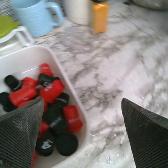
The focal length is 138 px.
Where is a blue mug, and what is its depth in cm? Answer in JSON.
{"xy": [36, 15], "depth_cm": 34.7}
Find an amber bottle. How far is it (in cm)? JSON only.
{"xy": [100, 15], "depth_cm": 35.2}
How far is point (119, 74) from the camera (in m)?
0.329
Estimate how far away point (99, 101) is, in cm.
29.6
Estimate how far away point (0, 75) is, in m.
0.309
